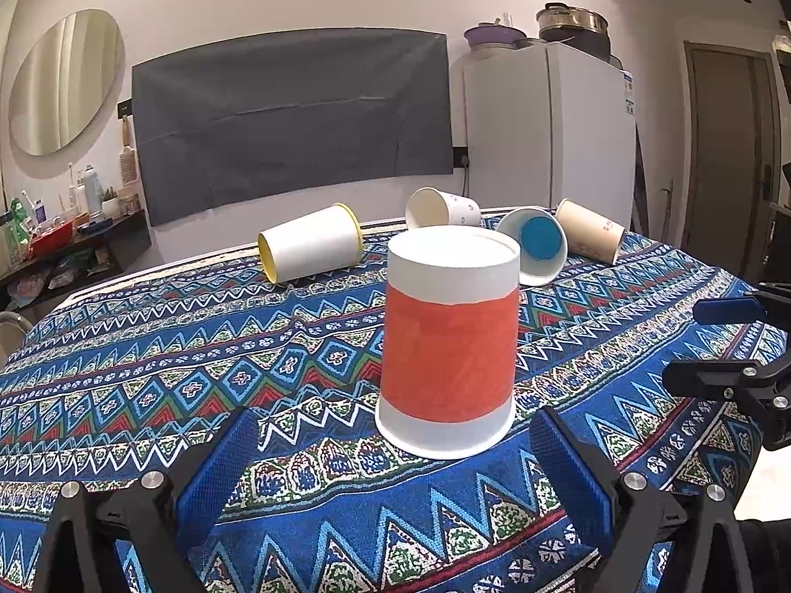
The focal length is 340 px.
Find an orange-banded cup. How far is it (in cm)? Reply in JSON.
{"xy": [446, 403], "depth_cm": 13.4}
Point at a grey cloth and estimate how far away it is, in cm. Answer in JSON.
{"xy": [263, 114], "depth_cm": 90.5}
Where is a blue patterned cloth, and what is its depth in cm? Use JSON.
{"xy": [345, 552], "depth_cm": 10.5}
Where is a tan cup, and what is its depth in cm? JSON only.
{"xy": [592, 235], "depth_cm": 34.5}
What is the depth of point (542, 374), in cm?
19.4
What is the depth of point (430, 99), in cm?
108.9
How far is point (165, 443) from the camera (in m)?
0.150
